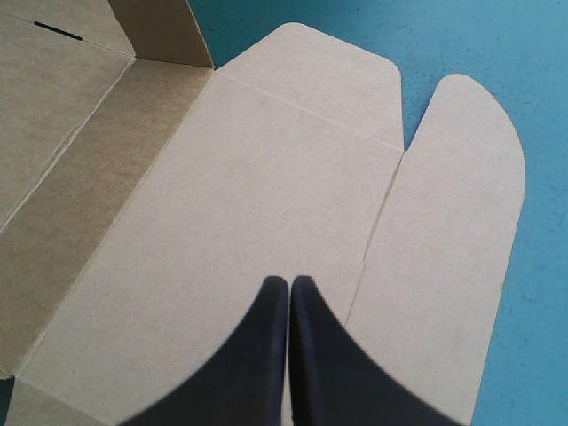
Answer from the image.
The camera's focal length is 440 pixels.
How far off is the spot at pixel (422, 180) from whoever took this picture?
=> Approximately 14.5 in.
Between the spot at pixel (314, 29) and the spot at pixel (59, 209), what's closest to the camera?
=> The spot at pixel (59, 209) is closest.
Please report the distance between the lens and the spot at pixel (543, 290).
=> Around 12.9 in.
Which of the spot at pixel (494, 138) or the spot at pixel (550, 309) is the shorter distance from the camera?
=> That's the spot at pixel (550, 309).
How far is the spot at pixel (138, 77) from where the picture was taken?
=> 16.3 in.
